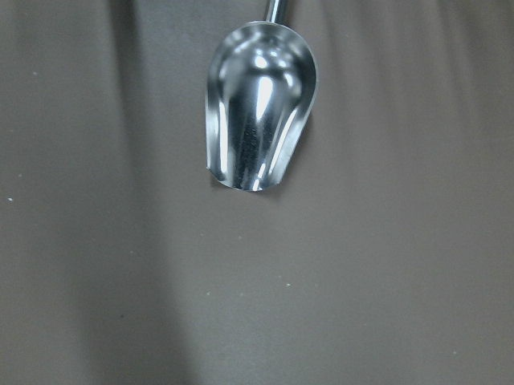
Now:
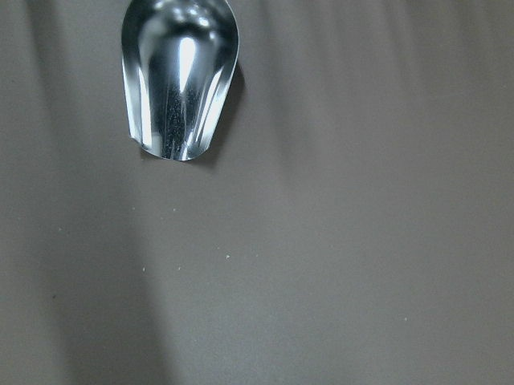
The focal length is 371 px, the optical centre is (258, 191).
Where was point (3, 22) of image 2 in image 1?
[89, 49]
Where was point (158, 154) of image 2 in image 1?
[230, 184]
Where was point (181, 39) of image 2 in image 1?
[261, 78]
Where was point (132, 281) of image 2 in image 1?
[196, 304]
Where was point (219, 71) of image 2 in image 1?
[294, 110]
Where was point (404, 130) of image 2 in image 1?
[460, 172]
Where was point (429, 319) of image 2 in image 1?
[475, 355]
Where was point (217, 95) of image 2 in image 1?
[291, 131]
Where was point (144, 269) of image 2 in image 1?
[208, 293]
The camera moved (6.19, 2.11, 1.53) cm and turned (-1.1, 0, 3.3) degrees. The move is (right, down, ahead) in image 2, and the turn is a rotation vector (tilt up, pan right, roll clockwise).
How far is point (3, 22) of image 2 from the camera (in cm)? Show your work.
Match in image 1: (89, 49)
Lens distortion: small
With the camera's turn undone = (89, 49) rotated by (1.1, 0, -3.3) degrees = (80, 51)
Disparity in x = 80 - 3 = 77 px
Pixels from centre = 80 - 258 = -178 px
Depth = (focal length × move right - pixels from centre × move ahead) / disparity = (371 × 6.19 - (-178) × 1.53) / 77 = (2296.49 - (-272.34)) / 77 = 2568.83 / 77 = 33.4 cm
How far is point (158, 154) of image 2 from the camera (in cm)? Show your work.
Match in image 1: (230, 184)
Lens distortion: small
With the camera's turn undone = (230, 184) rotated by (1.1, 0, -3.3) degrees = (229, 178)
Disparity in x = 229 - 158 = 71 px
Pixels from centre = 229 - 258 = -29 px
Depth = (focal length × move right - pixels from centre × move ahead) / disparity = (371 × 6.19 - (-29) × 1.53) / 71 = (2296.49 - (-44.37)) / 71 = 2340.86 / 71 = 33.0 cm
